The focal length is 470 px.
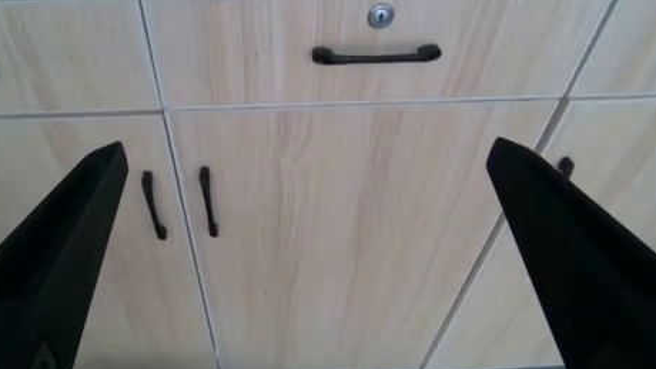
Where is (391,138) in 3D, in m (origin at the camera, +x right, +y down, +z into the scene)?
(0.078, -0.058, 0.603)

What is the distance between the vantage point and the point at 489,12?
1.595 ft

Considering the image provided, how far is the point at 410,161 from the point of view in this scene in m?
0.642

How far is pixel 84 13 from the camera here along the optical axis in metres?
0.415

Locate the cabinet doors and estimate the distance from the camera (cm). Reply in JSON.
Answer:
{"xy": [350, 232], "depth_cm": 74.8}

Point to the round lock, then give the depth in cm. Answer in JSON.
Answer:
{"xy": [382, 16], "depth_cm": 46.7}

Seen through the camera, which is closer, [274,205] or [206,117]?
[206,117]

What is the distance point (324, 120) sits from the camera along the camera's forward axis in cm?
56.1

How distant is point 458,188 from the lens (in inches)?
27.66

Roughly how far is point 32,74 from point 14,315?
19.24 inches

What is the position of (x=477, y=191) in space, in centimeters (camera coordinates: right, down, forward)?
(21.6, 1.0, 71.5)

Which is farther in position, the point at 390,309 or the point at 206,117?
the point at 390,309

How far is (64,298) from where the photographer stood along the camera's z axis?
0.260 ft

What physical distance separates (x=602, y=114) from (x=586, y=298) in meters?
0.627

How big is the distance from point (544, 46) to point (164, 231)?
0.540 m

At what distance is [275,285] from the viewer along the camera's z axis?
2.758 ft

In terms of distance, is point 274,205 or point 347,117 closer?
point 347,117

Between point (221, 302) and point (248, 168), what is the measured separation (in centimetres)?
37.4

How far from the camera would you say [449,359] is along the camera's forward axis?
115.0cm
